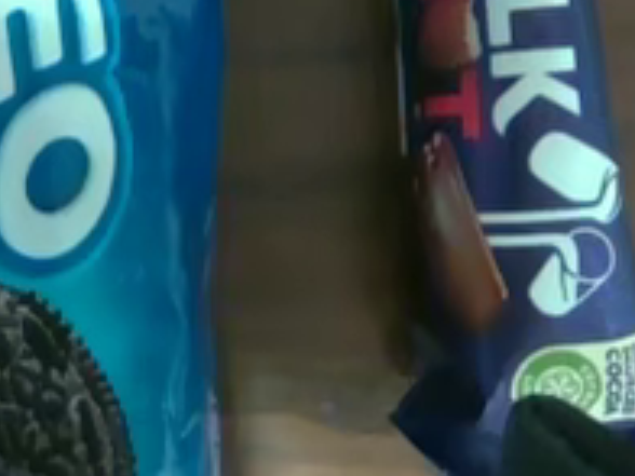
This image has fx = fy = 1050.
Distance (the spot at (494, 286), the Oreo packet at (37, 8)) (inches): 2.4
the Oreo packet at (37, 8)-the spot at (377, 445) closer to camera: Oreo packet at (37, 8)
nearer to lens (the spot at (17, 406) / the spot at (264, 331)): spot at (17, 406)
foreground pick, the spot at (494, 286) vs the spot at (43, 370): spot at (43, 370)
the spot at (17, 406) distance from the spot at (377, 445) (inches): 2.5
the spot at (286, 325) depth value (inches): 6.0
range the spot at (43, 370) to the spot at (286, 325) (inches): 2.1
